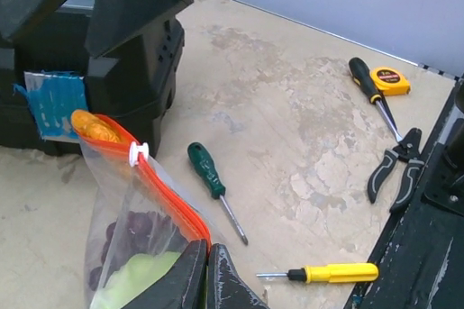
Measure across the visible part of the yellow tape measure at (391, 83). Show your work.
Physical span ≈ 6.3 cm
Opposite edges: (377, 69), (402, 94)
Apparent span = √((402 − 377)² + (94 − 69)²) = 35 px
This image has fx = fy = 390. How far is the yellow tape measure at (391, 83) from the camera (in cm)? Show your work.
Depth = focal length × physical span ÷ apparent span = 390 × 6.3 ÷ 35 = 70.2 cm
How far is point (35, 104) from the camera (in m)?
0.422
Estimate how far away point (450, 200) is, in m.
0.497
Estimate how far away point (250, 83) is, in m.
0.661
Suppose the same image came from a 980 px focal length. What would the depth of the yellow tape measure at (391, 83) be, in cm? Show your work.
Depth = focal length × physical span ÷ apparent span = 980 × 6.3 ÷ 35 = 176.4 cm
